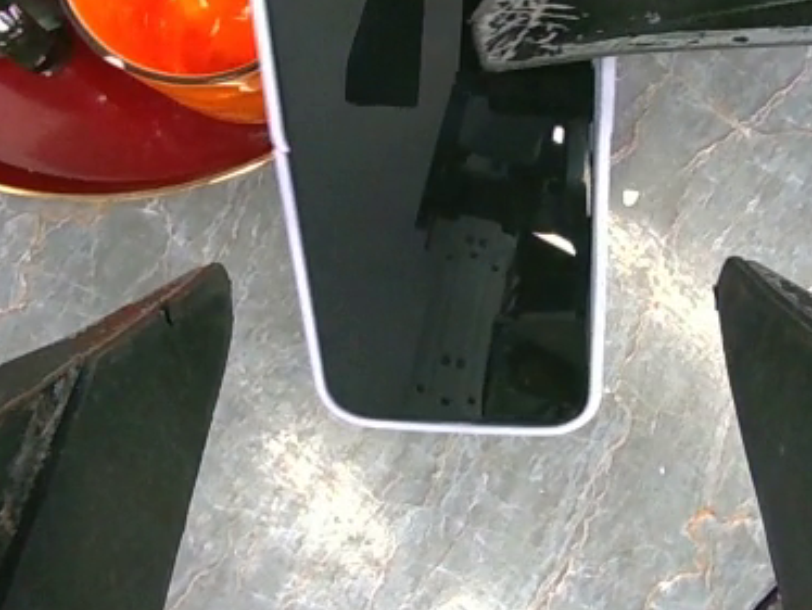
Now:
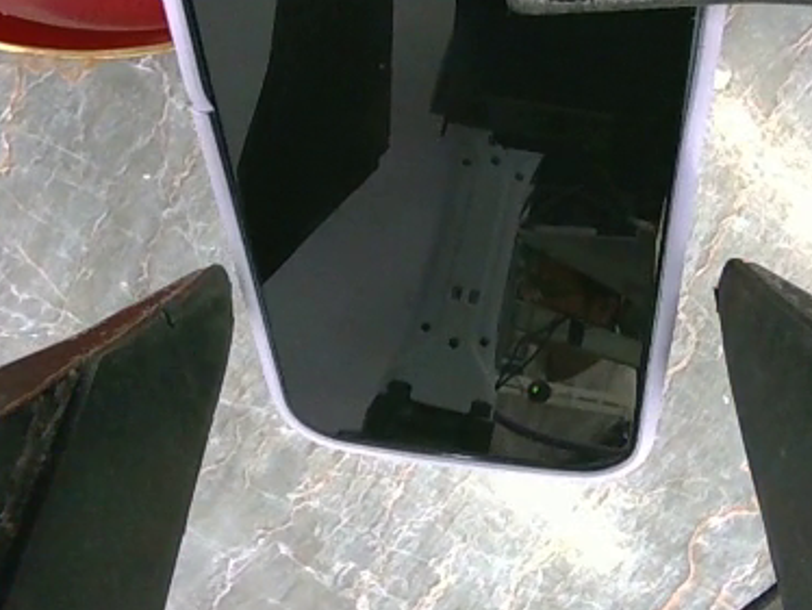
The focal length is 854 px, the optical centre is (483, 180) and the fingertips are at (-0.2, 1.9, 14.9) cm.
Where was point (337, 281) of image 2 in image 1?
[354, 320]
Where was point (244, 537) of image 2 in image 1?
out of view
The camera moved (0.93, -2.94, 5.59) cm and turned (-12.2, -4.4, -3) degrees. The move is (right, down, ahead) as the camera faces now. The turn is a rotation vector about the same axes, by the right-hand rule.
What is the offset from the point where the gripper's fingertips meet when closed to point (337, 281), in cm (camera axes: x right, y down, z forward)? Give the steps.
Match in image 1: (354, 320)
Lens distortion: small
Corrected for the turn = (354, 320) rotated by (12.2, 4.4, 3) degrees = (419, 131)
Disparity in y = 131 - 281 = -150 px
Pixels from centre = 131 - 180 = -49 px
Depth = (focal length * move down - pixels from centre * move ahead) / disparity = (854 * (-2.94) - (-49) * 5.59) / (-150) = (-2510.76 - (-273.91)) / (-150) = -2236.85 / (-150) = 14.9 cm
Right of the camera = (x - centre x) * depth / focal length = (337 - 483) * 14.9 / 854 = -2.5 cm
Down from the camera = (y - centre y) * depth / focal length = (281 - 180) * 14.9 / 854 = 1.8 cm
From the fingertips = (right, down, depth) - fingertips = (-2.5, 1.8, 14.9) - (-0.2, 1.9, 14.9) = (-2.3, -0.1, 0.0) cm
If I closed now, would that point be between the fingertips? maybe
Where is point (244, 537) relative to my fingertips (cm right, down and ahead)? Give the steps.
Match in image 1: out of view, so can't triangulate
Depth by eye ~ 30.4 cm
Right of the camera = (x - centre x) * depth / focal length = (244 - 483) * 30.4 / 854 = -8.5 cm
Down from the camera = (y - centre y) * depth / focal length = (537 - 180) * 30.4 / 854 = 12.7 cm
From the fingertips = (right, down, depth) - fingertips = (-8.5, 12.7, 30.4) - (-0.2, 1.9, 14.9) = (-8.3, 10.8, 15.5) cm
If I closed now, would that point be between the fingertips? no
